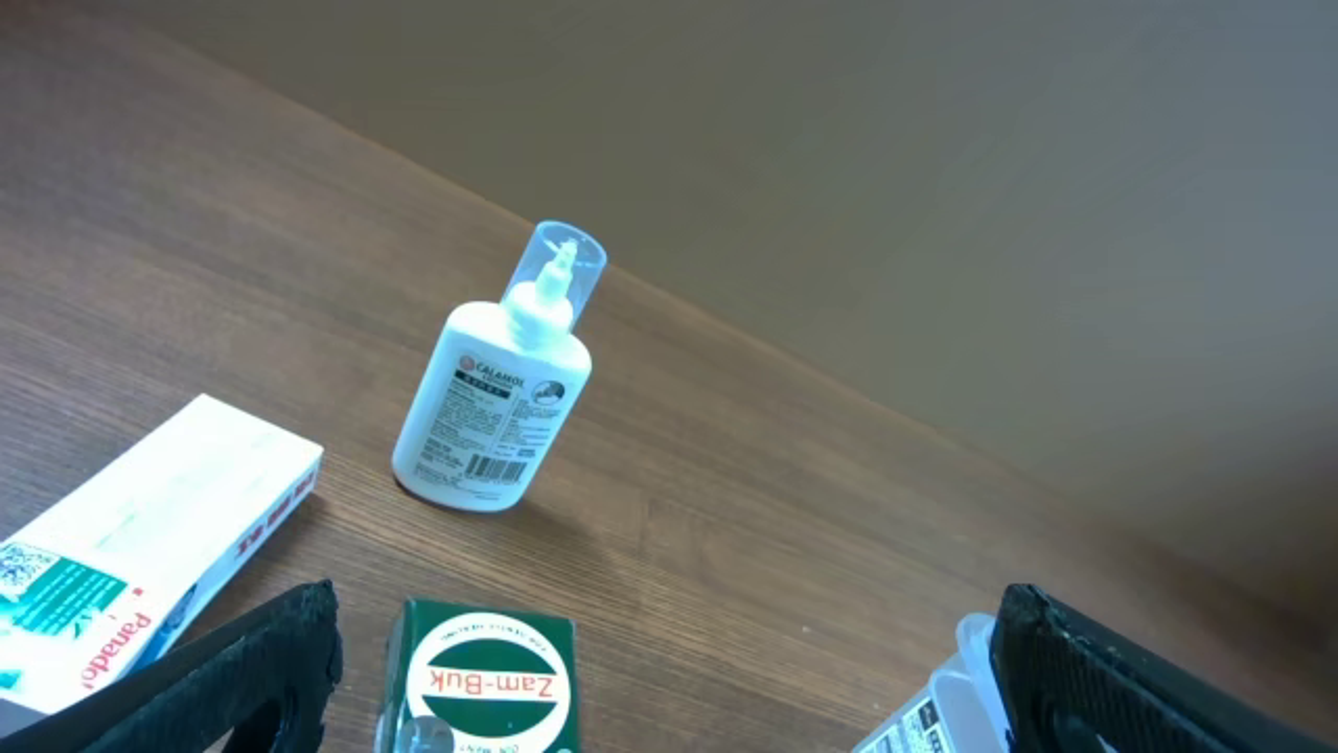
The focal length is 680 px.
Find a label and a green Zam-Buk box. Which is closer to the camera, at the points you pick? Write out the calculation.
Label: pixel (498, 417), depth ≈ 28.4 cm
Green Zam-Buk box: pixel (481, 662), depth ≈ 23.5 cm
Depths: 23.5 < 28.4
Answer: green Zam-Buk box
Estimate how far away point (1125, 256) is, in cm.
59.4
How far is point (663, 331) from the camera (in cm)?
56.1
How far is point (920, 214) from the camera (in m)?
0.58
